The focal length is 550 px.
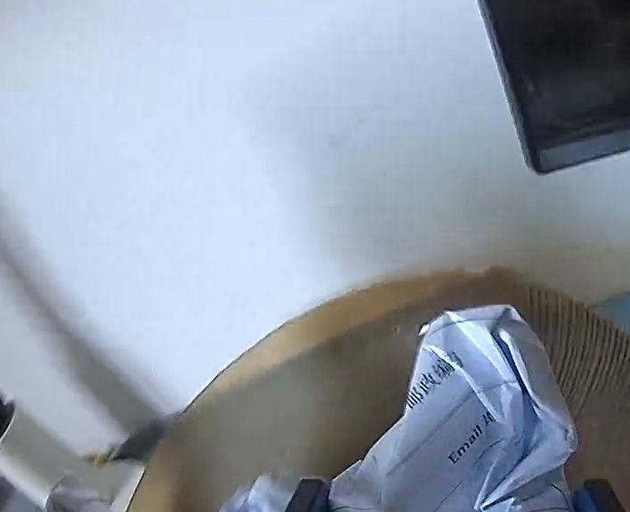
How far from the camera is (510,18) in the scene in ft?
0.478

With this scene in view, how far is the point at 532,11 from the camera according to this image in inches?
5.62

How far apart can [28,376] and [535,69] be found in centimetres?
41.8

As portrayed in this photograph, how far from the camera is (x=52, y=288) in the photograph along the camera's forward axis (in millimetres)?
350

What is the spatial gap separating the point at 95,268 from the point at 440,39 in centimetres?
24.3

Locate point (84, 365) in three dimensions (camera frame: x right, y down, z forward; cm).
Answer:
(-17.9, 7.4, 38.8)

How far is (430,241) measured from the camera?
0.299 m

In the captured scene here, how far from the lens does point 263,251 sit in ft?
1.034

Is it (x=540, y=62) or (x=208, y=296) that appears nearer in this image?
(x=540, y=62)

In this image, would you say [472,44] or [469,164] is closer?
[472,44]

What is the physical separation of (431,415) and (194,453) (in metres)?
0.214

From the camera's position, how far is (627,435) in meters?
0.176

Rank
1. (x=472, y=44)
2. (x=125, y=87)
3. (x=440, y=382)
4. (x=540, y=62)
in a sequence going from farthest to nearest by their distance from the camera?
1. (x=125, y=87)
2. (x=472, y=44)
3. (x=540, y=62)
4. (x=440, y=382)

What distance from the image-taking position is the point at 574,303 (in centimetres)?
22.8

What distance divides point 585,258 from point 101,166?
0.928ft

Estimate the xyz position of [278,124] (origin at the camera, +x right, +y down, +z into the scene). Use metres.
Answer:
(-0.020, -0.066, 0.272)

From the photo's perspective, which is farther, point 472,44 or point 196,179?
point 196,179

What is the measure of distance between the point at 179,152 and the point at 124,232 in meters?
0.066

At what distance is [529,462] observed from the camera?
3.83 inches

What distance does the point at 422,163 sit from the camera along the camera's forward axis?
0.896 ft

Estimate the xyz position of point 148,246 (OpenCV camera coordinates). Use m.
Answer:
(-0.101, -0.008, 0.323)

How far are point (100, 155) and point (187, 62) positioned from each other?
0.075m

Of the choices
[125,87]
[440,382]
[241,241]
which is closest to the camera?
[440,382]
